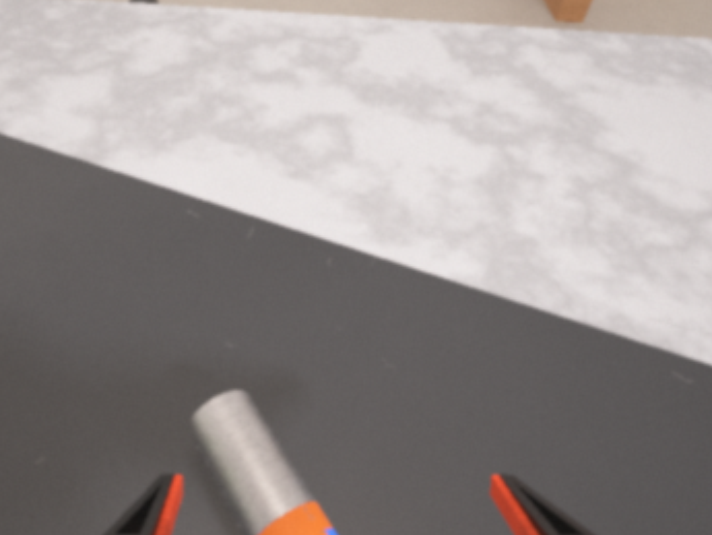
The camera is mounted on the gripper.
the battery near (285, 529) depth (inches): 5.4
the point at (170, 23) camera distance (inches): 14.1
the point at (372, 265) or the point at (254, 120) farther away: point at (254, 120)
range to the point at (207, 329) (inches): 7.9
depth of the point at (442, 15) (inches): 93.1
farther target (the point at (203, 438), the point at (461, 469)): point at (461, 469)
